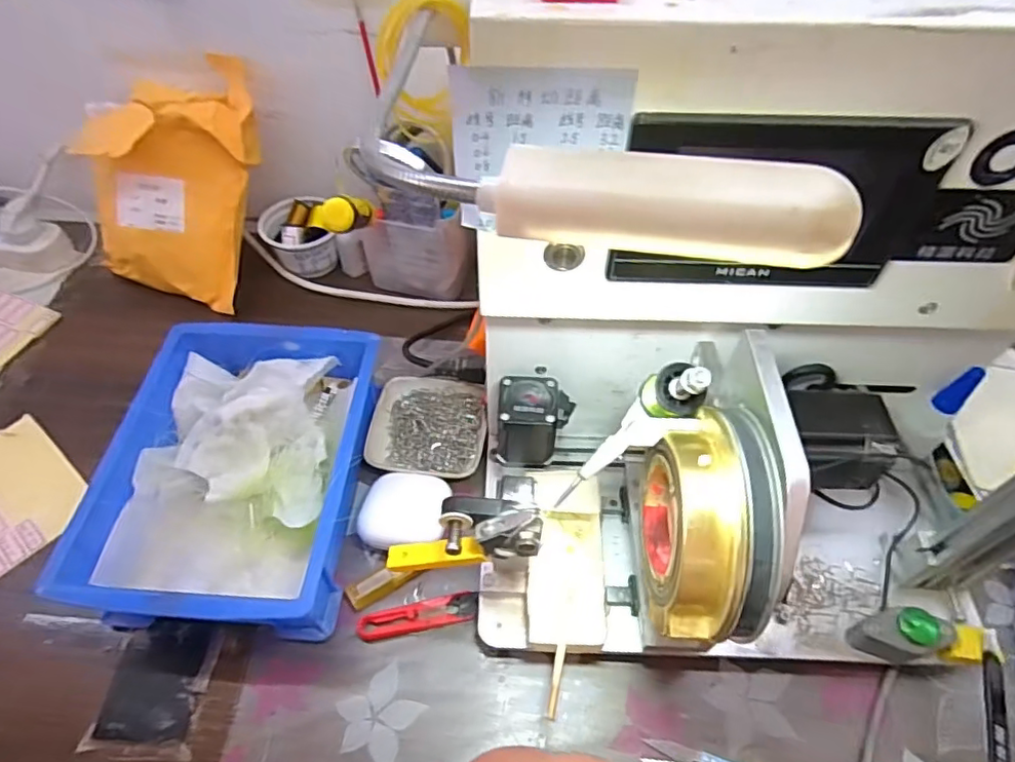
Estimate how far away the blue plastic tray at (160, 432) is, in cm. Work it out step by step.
Edges: (35, 588), (341, 588)
True span: about 24.1 cm
Span in pixels = 341 - 35 = 306 px
Focal length: about 600 px
Depth = focal length * true span / span in pixels = 600 * 24.1 / 306 = 47.3 cm
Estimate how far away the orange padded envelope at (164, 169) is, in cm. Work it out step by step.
Edges: (215, 53), (217, 313)
True span: about 24.7 cm
Span in pixels = sqrt((217 - 215)^2 + (313 - 53)^2) = 260 px
Depth = focal length * true span / span in pixels = 600 * 24.7 / 260 = 57.0 cm
